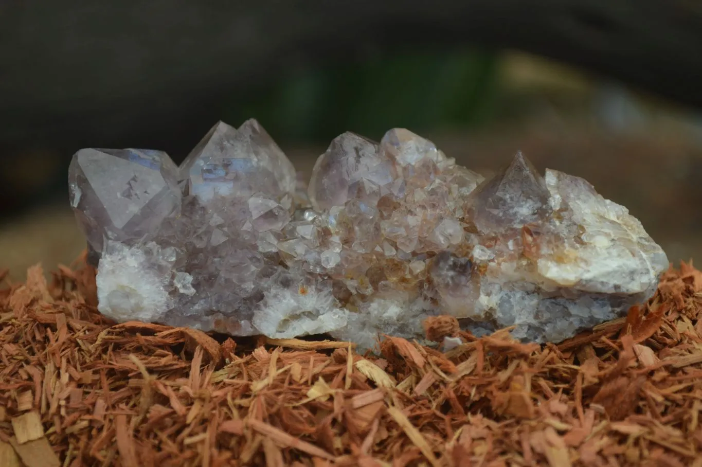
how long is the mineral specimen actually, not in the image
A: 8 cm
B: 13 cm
B
